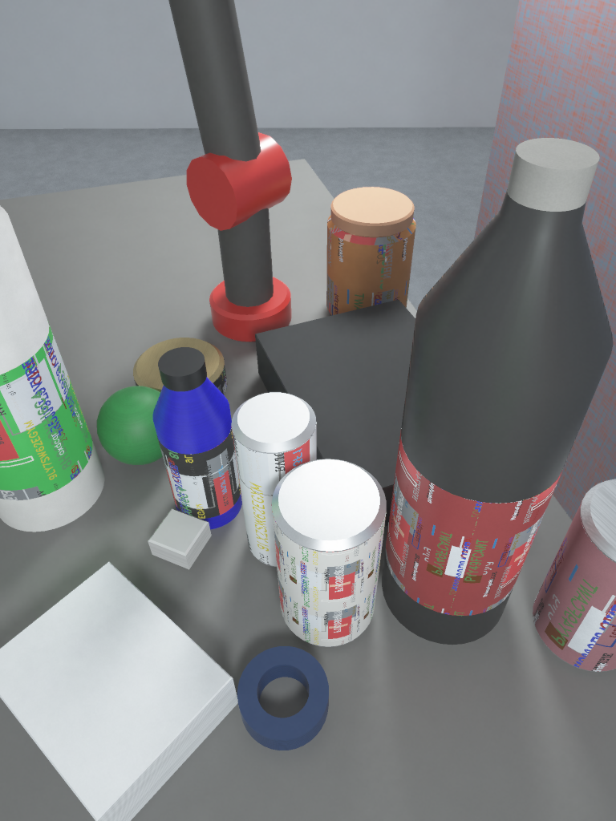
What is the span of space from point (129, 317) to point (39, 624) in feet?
1.270

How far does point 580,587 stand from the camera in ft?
1.174

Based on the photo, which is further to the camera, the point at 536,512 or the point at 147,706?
the point at 147,706

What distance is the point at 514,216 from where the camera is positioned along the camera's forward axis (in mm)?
241

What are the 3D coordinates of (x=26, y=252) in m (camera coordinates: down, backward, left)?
(-0.203, -0.798, 0.363)

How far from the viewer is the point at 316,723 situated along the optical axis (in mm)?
364

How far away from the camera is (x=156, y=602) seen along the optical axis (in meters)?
0.442

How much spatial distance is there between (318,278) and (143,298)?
0.678ft

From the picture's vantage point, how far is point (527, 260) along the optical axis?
242mm

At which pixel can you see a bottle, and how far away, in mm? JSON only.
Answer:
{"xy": [495, 399], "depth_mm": 263}

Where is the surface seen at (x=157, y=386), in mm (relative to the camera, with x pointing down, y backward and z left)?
(-22, -556, 135)

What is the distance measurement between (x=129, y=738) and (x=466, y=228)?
258.0 cm

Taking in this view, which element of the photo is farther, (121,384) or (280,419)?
(121,384)

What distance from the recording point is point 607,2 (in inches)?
30.83

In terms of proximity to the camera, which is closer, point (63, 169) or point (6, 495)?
point (6, 495)

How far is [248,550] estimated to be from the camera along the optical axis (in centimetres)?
47.2

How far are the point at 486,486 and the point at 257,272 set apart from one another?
1.271 feet

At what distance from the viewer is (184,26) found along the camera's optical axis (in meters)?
0.484
